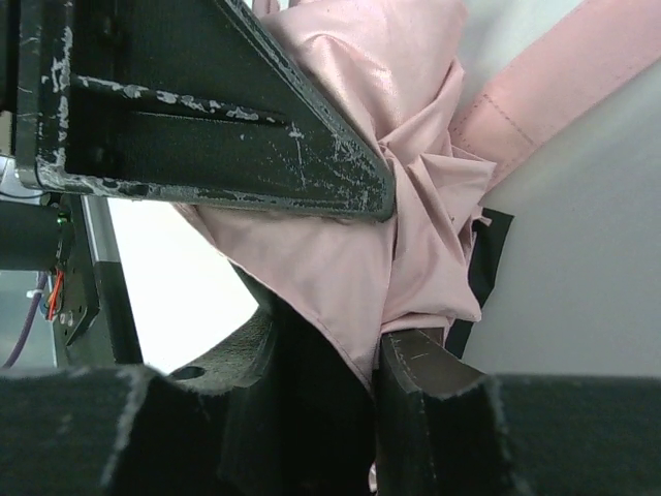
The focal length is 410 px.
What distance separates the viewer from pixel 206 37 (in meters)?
0.096

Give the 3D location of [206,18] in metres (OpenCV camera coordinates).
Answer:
(-0.031, -0.056, 0.096)

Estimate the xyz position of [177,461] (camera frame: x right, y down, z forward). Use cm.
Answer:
(-1.6, 2.1, 4.0)

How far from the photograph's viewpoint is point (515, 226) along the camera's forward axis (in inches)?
4.89

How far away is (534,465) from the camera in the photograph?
30 millimetres

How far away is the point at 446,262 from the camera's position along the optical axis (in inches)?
4.38

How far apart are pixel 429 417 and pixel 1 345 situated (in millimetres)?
701

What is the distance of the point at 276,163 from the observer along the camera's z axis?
97 mm

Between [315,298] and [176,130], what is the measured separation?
0.052 m

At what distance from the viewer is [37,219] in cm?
35.4

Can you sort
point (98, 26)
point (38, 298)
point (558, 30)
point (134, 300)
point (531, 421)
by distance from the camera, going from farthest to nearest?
point (38, 298), point (134, 300), point (558, 30), point (98, 26), point (531, 421)

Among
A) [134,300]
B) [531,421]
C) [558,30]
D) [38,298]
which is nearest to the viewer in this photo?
[531,421]

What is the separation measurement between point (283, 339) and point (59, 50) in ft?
0.258

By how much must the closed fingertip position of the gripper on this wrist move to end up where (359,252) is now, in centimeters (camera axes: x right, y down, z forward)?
(0.8, -1.6, -4.6)

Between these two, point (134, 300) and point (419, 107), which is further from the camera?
point (134, 300)

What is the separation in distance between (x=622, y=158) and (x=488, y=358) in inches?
2.70

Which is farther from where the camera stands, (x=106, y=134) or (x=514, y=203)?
(x=514, y=203)

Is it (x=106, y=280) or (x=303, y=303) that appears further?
(x=106, y=280)

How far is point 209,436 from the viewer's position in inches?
1.92

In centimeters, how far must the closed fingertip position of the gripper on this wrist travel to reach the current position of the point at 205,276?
11.6

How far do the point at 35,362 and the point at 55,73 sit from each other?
471 millimetres

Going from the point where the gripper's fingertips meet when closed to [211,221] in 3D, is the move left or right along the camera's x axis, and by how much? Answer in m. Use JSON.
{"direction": "left", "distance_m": 0.030}

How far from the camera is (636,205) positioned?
0.105 m

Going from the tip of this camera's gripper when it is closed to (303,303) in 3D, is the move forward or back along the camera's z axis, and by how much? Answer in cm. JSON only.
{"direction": "back", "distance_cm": 5.3}

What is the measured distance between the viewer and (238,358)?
84mm

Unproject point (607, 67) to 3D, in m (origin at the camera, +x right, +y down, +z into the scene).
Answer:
(0.075, -0.050, 0.109)
